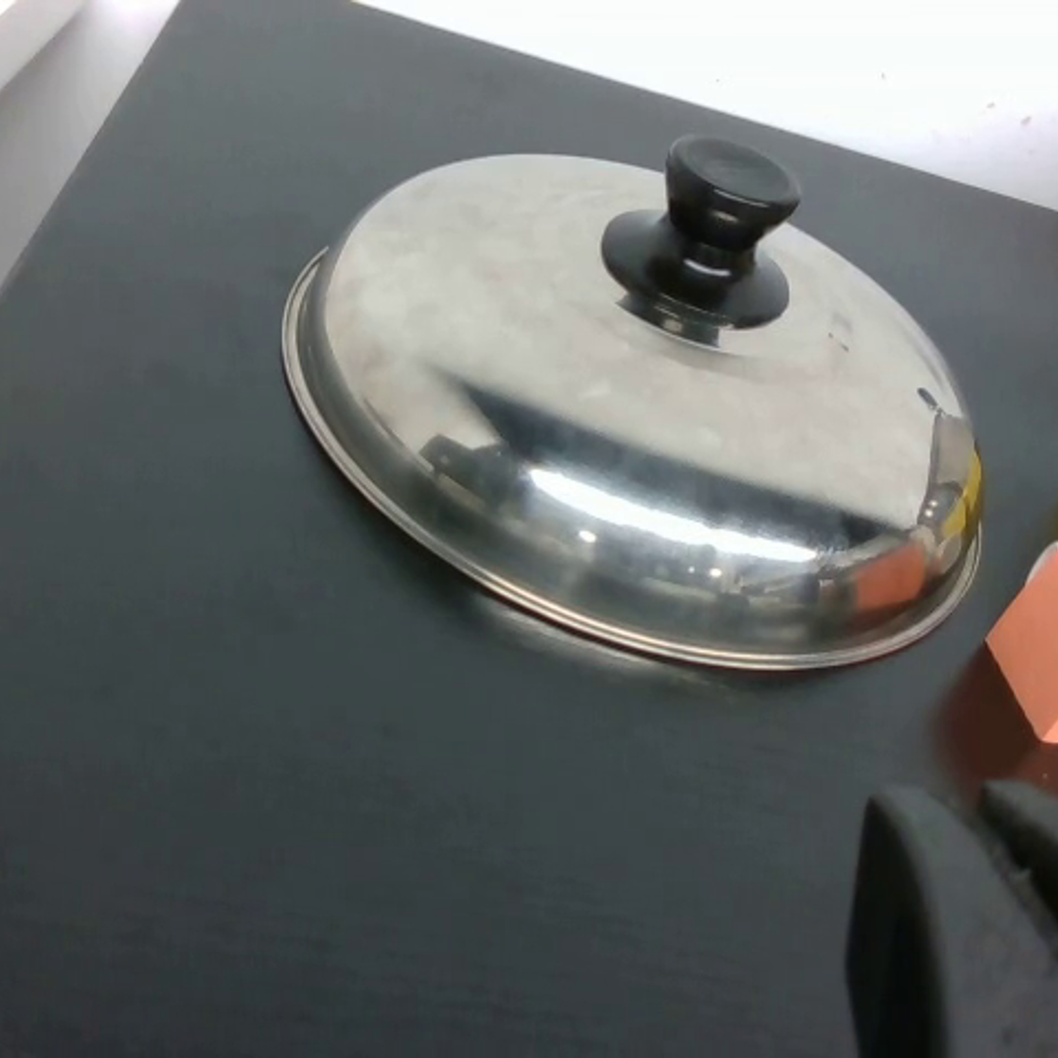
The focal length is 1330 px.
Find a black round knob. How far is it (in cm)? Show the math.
Position in the image: (728, 192)
Opposite edges: (665, 176), (787, 216)
Span in pixels = sqrt((787 - 665)^2 + (216 - 176)^2) = 128 px
Actual span: about 3.4 cm
Distance from the camera = focal length * actual span / span in pixels = 1330 * 3.4 / 128 = 35.3 cm
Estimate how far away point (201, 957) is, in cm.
23.2
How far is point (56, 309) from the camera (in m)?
0.368
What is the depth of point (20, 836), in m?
0.240
